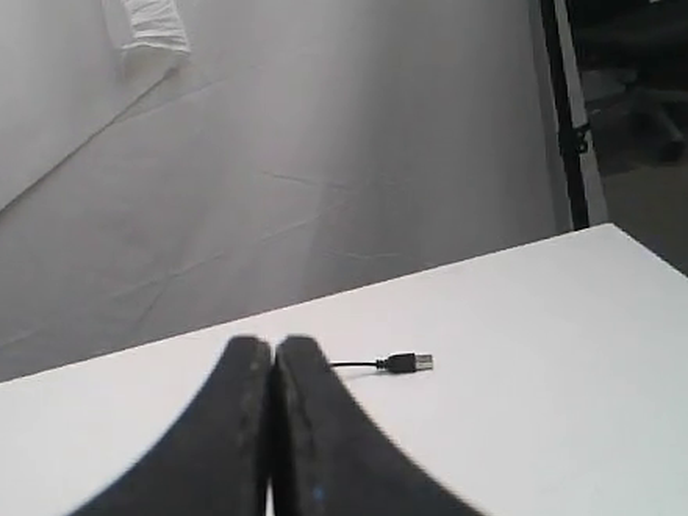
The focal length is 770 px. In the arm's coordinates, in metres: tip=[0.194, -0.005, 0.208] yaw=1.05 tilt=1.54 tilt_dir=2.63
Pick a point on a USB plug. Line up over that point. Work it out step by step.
USB plug: at (404, 365)
Going straight down, the gripper lands: below the image
Error right in the image ~ 0.042 m
Error up in the image ~ 0.346 m
Image right, in the arm's axes = (cos(yaw), sin(yaw)) = (cos(1.05), sin(1.05)) = (0.498, 0.867)
Image up, in the arm's axes = (-sin(yaw), cos(yaw)) = (-0.867, 0.498)
Move = error right * image right + error up * image up = 0.042 * (0.498, 0.867) + 0.346 * (-0.867, 0.498) = (-0.279, 0.209) m
Goal = tip + move = (0.194, -0.005) + (-0.279, 0.209) = (-0.085, 0.204) m
Length of the move = sqrt((-0.279)**2 + 0.209**2) = 0.349 m
Lined up already (within 0.02 m)? 0.349 >= 0.02, so no
